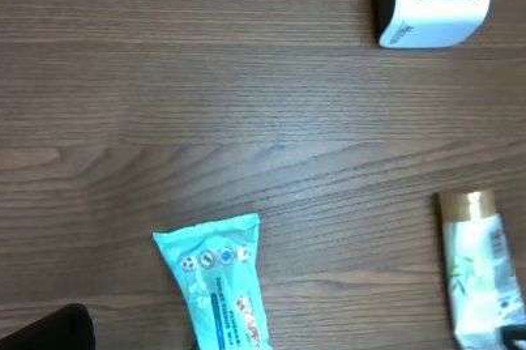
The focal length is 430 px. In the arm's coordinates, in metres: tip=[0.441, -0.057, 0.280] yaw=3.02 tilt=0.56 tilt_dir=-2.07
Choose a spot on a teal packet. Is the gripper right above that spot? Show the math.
Teal packet: pixel (209, 250)
Where the gripper would land: (235, 237)
Gap right in the picture ≈ -0.021 m
Gap up in the picture ≈ -0.011 m
Picture right, in the arm's axes = (cos(yaw), sin(yaw)) = (cos(3.02), sin(3.02)) = (-0.993, 0.121)
Picture up, in the arm's axes = (-sin(yaw), cos(yaw)) = (-0.121, -0.993)
Move = gap right × picture right + gap up × picture up = -0.021 × (-0.993, 0.121) + (-0.011) × (-0.121, -0.993) = (0.022, 0.008) m
Goal = tip + move = (0.441, -0.057) + (0.022, 0.008) = (0.463, -0.049) m
Distance to move = √(0.022² + 0.008²) = 0.023 m
Lined up (within 0.02 m)? 0.023 ≥ 0.02, so no
